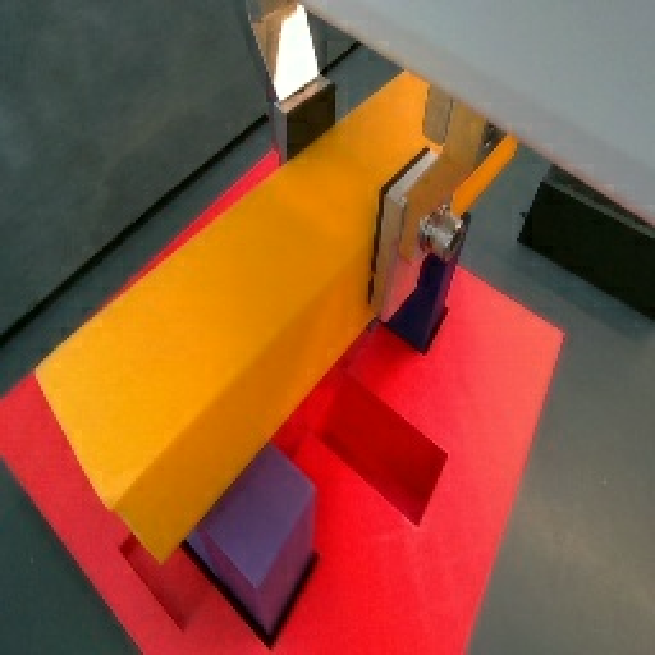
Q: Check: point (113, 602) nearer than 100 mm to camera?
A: No
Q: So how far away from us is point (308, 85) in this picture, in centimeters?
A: About 13.1 cm from the camera.
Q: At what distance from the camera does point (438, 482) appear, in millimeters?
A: 193 mm or so.
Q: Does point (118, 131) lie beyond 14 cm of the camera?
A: Yes
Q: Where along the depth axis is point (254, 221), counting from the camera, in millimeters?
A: 118 mm.
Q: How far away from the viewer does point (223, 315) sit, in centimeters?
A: Maybe 10.3 cm.
